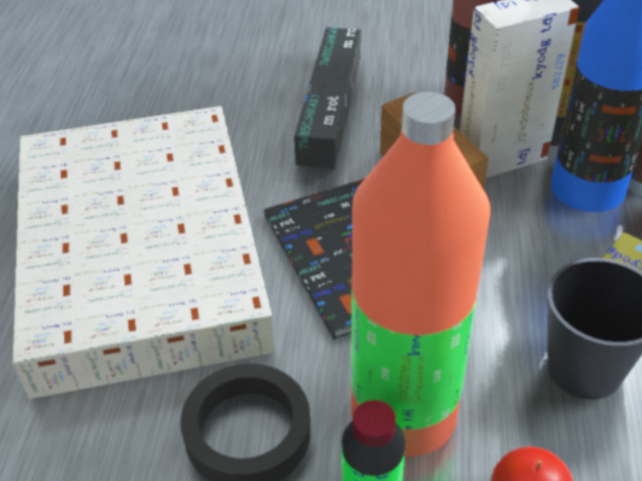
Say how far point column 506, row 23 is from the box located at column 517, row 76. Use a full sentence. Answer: Point column 506, row 23 and the box located at column 517, row 76 are 65mm apart.
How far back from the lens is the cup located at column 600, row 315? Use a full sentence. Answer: The camera is separated from the cup located at column 600, row 315 by 753mm.
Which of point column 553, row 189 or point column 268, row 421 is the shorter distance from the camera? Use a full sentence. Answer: Of point column 553, row 189 and point column 268, row 421, nearest the camera position is point column 268, row 421.
